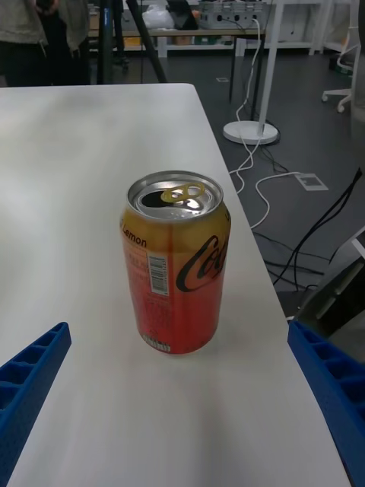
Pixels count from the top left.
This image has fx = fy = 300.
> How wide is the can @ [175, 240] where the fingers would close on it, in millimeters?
Approx. 61 millimeters.
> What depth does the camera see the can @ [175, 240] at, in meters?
Approx. 0.153 meters.
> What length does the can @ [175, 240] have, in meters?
Approx. 0.127 meters.
